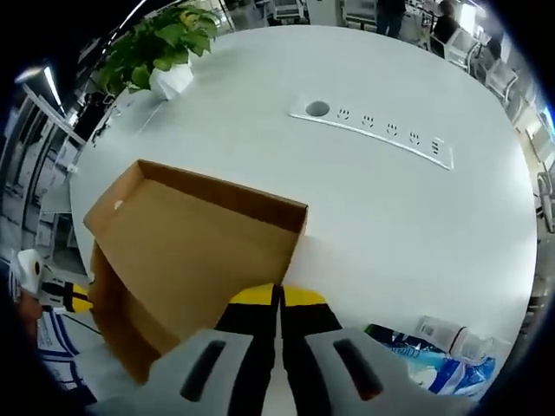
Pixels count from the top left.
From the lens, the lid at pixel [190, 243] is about 18.1 cm away.
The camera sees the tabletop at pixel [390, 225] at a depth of 19.2 cm.
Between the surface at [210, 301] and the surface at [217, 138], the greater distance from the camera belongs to the surface at [217, 138].
